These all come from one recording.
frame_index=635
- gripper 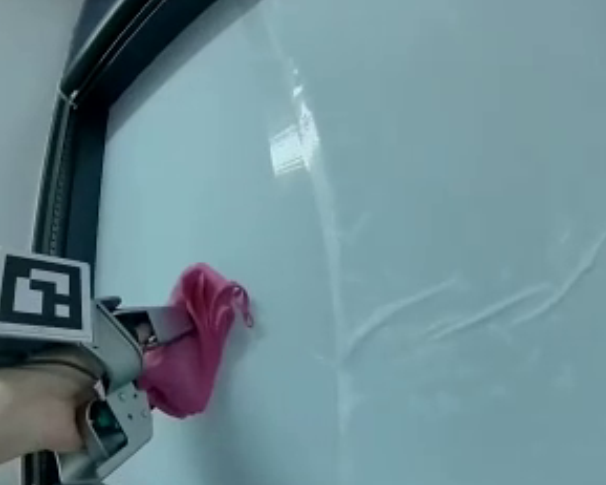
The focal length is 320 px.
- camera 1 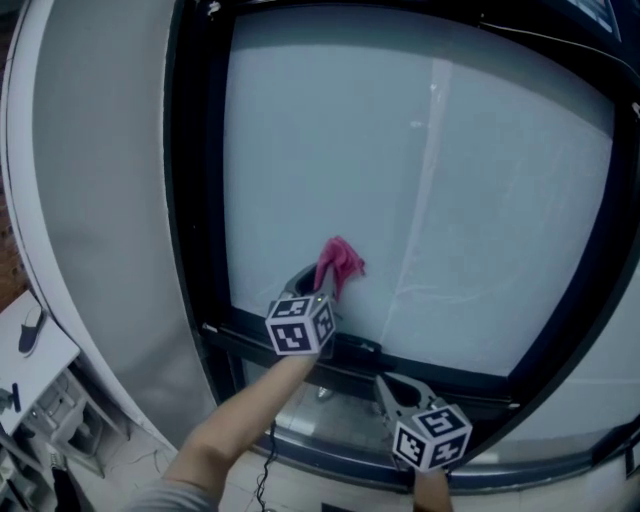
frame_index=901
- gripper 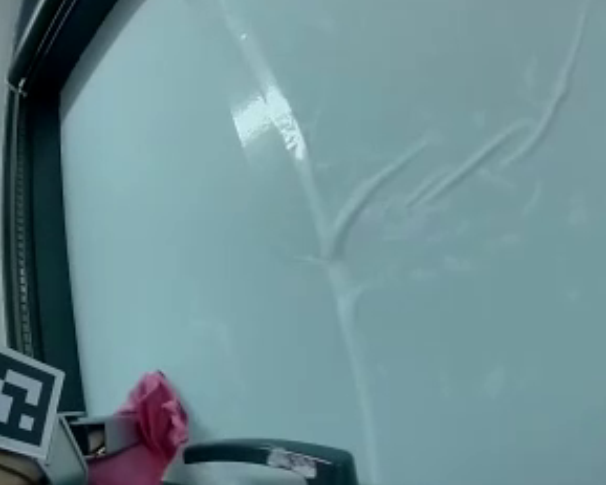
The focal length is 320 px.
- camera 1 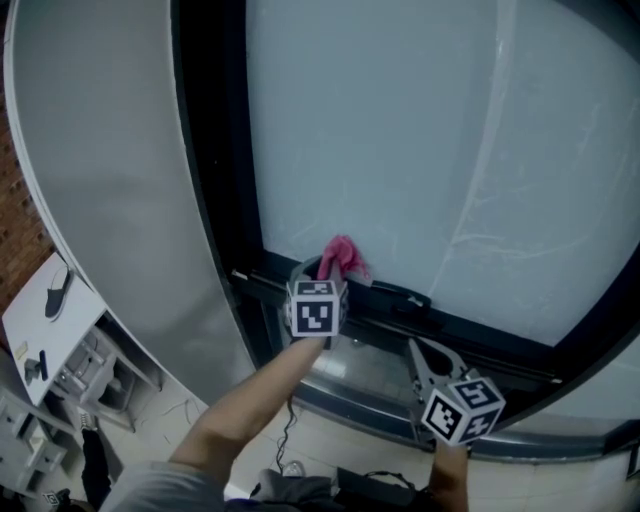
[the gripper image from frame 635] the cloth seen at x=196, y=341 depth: 0.267m
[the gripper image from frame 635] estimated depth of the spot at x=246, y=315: 0.276m
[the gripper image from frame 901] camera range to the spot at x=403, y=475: 0.167m
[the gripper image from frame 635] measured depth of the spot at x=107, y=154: 0.544m
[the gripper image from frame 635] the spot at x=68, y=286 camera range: 0.156m
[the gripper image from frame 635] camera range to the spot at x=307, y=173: 0.299m
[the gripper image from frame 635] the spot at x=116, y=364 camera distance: 0.156m
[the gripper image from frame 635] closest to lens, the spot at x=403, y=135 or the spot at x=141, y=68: the spot at x=403, y=135
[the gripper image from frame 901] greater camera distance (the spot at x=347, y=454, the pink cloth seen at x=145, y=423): the pink cloth seen at x=145, y=423
